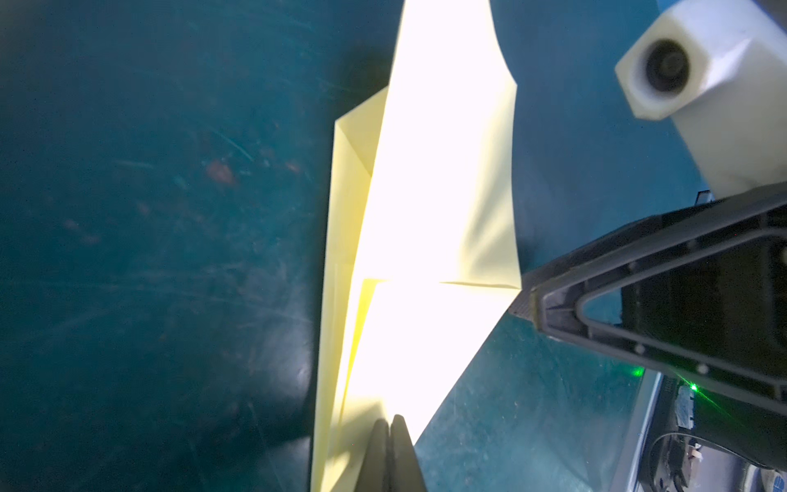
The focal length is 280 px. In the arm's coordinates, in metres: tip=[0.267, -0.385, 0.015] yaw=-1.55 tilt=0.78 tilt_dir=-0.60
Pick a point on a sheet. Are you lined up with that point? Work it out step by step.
Sheet: pixel (426, 192)
Going straight down, the gripper lands at: (382, 409)
Offset right in the image ≈ 0.011 m
Offset up in the image ≈ 0.073 m
Image right, in the arm's axes = (cos(yaw), sin(yaw)) = (cos(-1.55), sin(-1.55)) = (0.021, -1.000)
Image up, in the arm's axes = (-sin(yaw), cos(yaw)) = (1.000, 0.021)
Move = offset right × image right + offset up × image up = 0.011 × (0.021, -1.000) + 0.073 × (1.000, 0.021) = (0.073, -0.009) m
Target = tip + move = (0.267, -0.385) + (0.073, -0.009) = (0.340, -0.394) m
Distance to move = √(0.073² + (-0.009)²) = 0.074 m
Lined up (within 0.02 m)? 0.074 ≥ 0.02, so no
